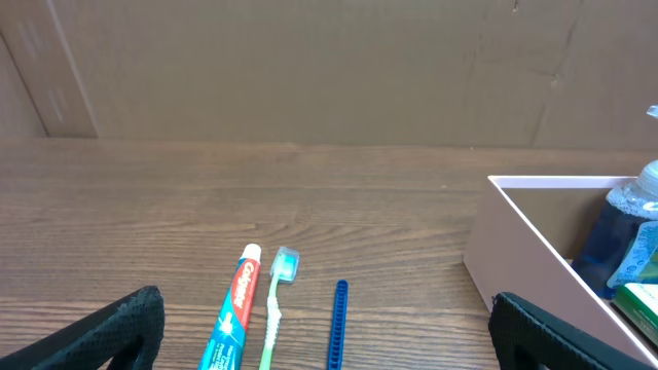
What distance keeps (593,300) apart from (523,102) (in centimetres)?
48.7

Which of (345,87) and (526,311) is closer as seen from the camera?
(526,311)

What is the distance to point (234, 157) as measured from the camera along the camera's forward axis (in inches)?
22.06

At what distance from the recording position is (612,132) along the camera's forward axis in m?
0.605

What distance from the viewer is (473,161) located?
0.566 meters

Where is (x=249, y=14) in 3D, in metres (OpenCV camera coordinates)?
(-0.123, -0.261, 0.507)

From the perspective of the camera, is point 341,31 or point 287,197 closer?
point 287,197

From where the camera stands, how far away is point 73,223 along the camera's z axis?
1.305ft

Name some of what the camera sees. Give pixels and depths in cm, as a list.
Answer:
- toothpaste (235, 321): 26.7 cm
- container wall (514, 247): 25.8 cm

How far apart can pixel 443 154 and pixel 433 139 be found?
1.60 inches

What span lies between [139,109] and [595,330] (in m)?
0.667

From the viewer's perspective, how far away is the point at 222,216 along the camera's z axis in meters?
0.417

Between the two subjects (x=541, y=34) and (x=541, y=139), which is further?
(x=541, y=139)

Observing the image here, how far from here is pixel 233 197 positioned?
0.455m

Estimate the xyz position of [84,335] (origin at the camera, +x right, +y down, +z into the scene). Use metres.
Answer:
(-0.049, 0.030, 0.066)

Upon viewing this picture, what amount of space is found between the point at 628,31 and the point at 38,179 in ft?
3.036

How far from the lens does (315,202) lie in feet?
1.465

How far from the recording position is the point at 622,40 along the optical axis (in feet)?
1.722
